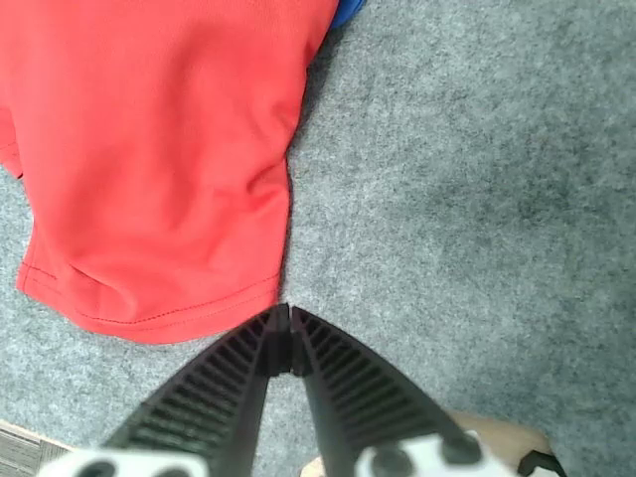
- sensor-to-red shirt @ (160,149) distance (inches): 7.9
- range the red shirt @ (160,149) to point (77,329) (inches): 5.1
- depth of point (490,110) (inches): 8.4
- Euclidean distance point (490,110) to point (323,24) (inches): 3.5
- point (592,275) distance from lens (inches): 8.3
- farther target (point (323,24), point (131,269)): point (131,269)
